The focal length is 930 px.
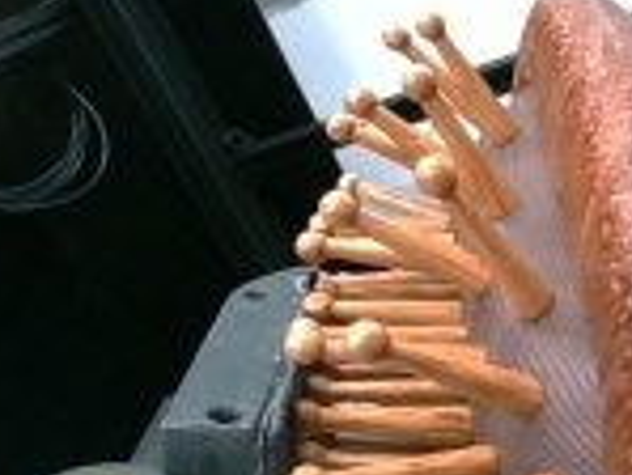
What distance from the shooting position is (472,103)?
11.3 centimetres

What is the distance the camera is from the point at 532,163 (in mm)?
106

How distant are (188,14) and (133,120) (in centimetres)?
21.0

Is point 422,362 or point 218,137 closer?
point 422,362

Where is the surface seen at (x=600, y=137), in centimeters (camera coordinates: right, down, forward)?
(2.6, -0.9, 8.1)

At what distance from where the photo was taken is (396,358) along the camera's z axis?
0.090 meters

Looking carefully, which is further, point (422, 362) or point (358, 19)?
point (358, 19)

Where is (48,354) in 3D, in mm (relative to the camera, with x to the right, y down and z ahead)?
(-395, 177, 1431)

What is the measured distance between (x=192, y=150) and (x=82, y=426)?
45.5cm

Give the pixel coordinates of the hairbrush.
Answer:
(587, 455)

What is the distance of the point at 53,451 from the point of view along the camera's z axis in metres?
1.417

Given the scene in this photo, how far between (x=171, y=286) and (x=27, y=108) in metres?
0.351

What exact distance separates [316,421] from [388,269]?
0.033 m

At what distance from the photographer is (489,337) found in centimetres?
9.6

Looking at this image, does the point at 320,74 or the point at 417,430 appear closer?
the point at 417,430

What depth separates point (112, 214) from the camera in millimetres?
1508

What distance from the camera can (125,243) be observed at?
4.972 ft

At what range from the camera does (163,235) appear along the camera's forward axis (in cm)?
154.9
